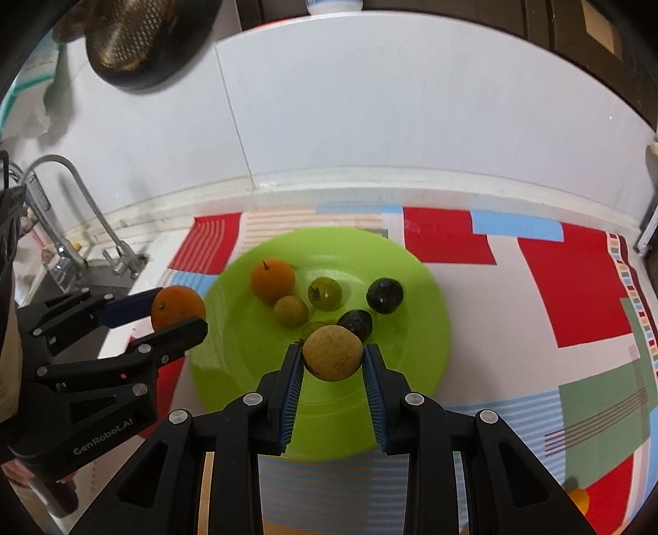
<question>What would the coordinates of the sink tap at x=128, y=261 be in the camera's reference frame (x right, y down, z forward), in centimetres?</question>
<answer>(-31.8, -3.4, 30.1)</answer>
